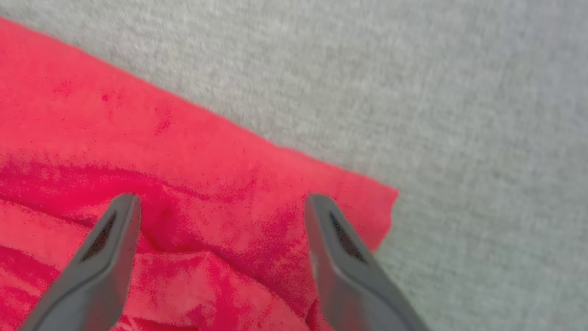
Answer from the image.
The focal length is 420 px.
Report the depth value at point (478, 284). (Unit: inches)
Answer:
Somewhere near 5.5 inches.
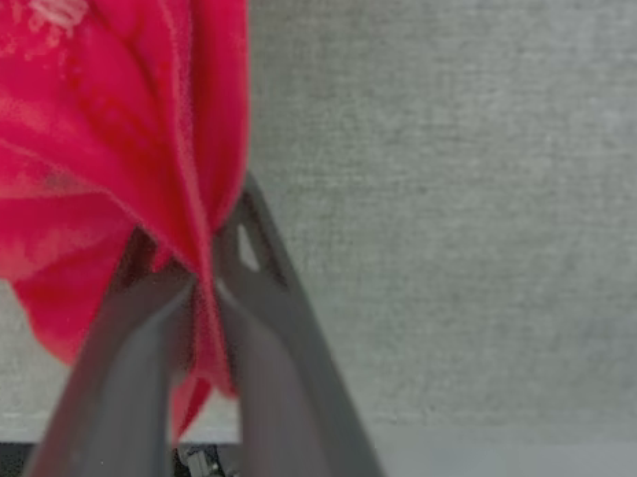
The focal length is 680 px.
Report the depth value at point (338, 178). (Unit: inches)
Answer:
Somewhere near 5.0 inches.
